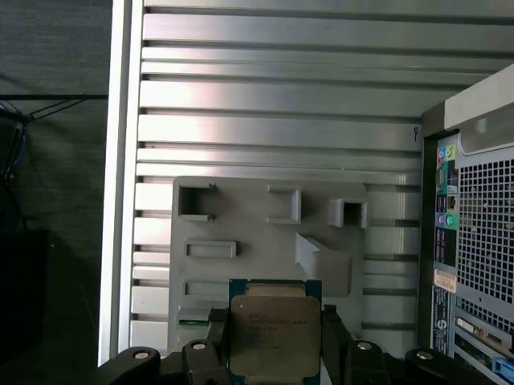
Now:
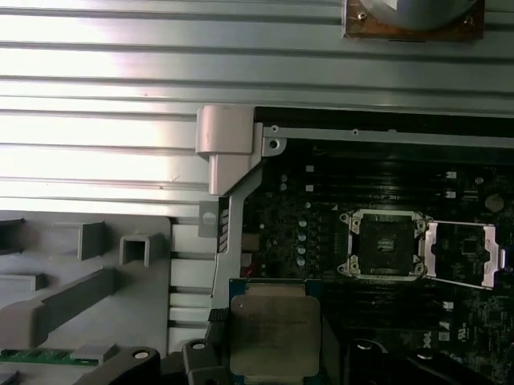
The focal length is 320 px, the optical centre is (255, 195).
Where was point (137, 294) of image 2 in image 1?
hidden
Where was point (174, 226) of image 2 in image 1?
[370, 193]
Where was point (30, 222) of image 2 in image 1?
[223, 189]
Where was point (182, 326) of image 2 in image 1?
[380, 293]
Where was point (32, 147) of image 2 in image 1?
[221, 112]
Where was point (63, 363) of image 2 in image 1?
hidden
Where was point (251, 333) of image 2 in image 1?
moved
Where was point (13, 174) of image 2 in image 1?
[201, 139]
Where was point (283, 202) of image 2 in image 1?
hidden
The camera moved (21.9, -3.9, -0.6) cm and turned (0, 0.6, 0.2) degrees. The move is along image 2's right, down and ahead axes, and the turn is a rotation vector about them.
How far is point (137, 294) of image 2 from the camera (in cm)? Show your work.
Same point in image 1: hidden, so can't triangulate
Depth by eye ≈ 36.1 cm
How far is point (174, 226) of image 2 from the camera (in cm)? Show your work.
Same point in image 1: (370, 193)
Lens distortion: small
Corrected for the turn = (370, 193) rotated by (0, -0.6, -0.2) degrees = (366, 193)
Disparity in x = 366 - 174 = 192 px
Pixels from centre = 366 - 255 = 111 px
Depth = (focal length × move right - pixels from centre × move ahead) / disparity = (320 × 21.9 - 111 × (-0.6)) / 192 = (7008 - (-66.6)) / 192 = 7074.6 / 192 = 36.8 cm
